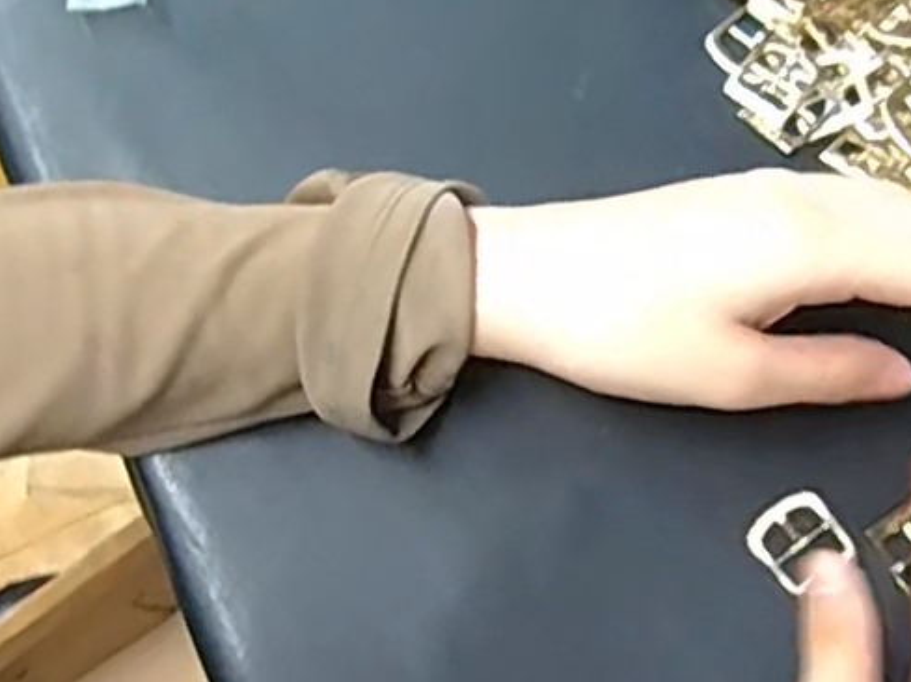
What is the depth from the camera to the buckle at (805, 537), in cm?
34.6
